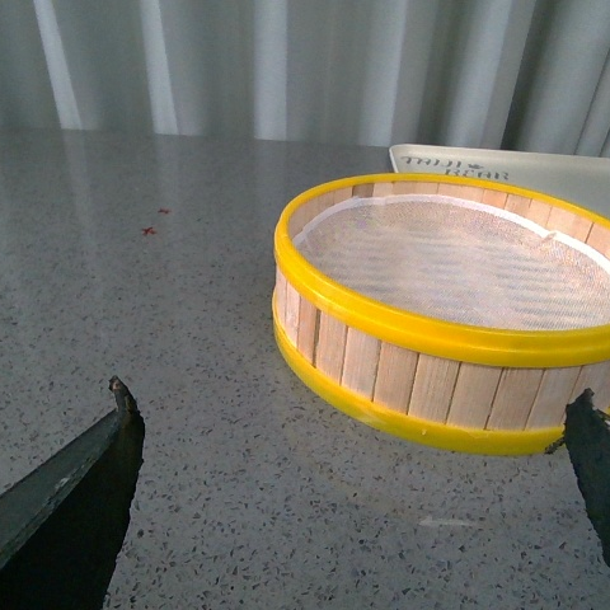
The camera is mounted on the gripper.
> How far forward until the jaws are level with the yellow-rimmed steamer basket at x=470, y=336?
approx. 3.8 inches
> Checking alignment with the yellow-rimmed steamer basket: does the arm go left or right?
right
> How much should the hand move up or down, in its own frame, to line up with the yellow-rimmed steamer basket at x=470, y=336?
down by 1.6 inches
